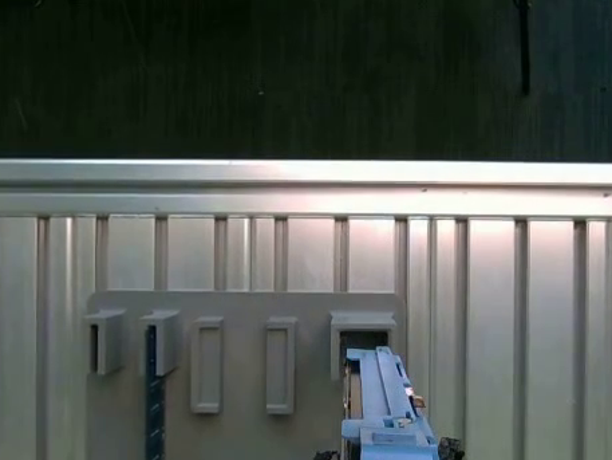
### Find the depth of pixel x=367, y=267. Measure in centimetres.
Around 34.7 cm.

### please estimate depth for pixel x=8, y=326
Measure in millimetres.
Somewhere near 365 mm.

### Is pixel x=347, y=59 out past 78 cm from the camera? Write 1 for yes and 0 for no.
1

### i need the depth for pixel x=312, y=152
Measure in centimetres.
Depth: 117.4 cm.

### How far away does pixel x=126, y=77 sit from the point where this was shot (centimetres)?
Estimated at 121.9 cm.

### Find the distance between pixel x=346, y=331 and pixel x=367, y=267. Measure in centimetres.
5.2 cm or so.

